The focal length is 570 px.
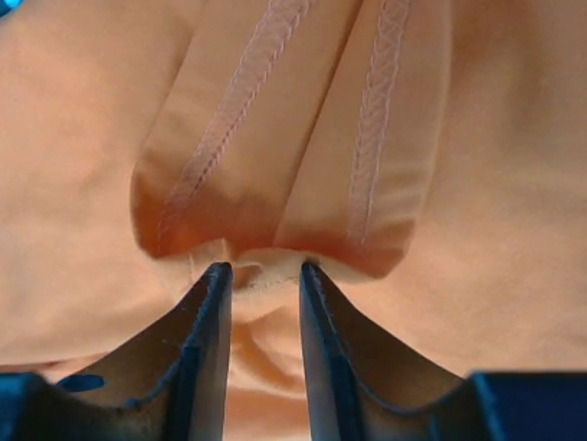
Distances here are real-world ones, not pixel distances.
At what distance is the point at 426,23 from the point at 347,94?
0.024m

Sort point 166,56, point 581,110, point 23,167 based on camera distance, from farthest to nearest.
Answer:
point 23,167
point 166,56
point 581,110

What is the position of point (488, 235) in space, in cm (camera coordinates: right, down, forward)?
(4.8, 0.4, 14.2)

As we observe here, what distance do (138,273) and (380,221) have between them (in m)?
0.096

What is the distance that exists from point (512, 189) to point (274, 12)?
6.7 centimetres

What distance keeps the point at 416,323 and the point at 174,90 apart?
0.097 metres

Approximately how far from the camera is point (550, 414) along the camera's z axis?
0.111 feet

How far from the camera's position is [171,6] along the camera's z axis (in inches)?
4.94

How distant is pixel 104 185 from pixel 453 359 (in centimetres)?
12.1

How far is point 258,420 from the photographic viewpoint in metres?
0.247

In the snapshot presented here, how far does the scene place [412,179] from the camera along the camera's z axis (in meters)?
0.136

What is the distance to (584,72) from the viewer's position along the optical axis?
10.9 cm

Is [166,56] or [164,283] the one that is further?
[164,283]

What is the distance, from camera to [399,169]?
13.5 centimetres

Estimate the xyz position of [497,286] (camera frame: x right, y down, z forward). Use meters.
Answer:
(0.054, 0.017, 0.152)

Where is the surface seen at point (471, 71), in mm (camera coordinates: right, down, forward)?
(37, -31, 116)

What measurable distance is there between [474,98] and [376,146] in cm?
2.5

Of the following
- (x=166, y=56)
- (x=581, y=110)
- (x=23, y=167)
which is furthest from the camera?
(x=23, y=167)

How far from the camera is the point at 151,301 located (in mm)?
210

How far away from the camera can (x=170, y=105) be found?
0.144m

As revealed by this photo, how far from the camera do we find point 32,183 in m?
0.181

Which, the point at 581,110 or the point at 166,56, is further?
the point at 166,56

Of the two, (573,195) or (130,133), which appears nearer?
(573,195)
